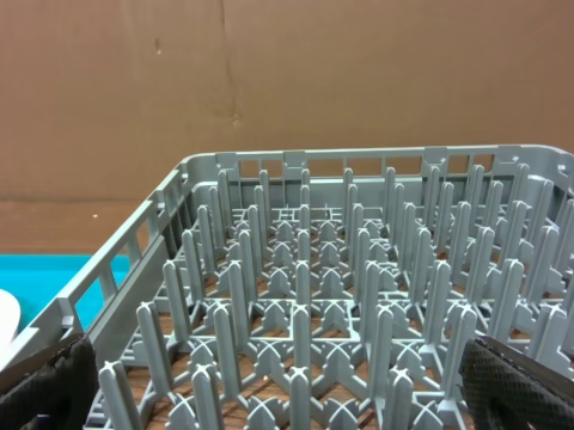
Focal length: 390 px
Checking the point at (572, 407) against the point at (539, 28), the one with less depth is the point at (572, 407).
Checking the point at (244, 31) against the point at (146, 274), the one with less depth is the point at (146, 274).
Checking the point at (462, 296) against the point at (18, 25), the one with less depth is the point at (462, 296).
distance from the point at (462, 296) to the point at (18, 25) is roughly 0.700 metres
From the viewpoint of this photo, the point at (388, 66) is 0.534 metres away.
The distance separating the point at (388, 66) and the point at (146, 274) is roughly 0.413 metres.
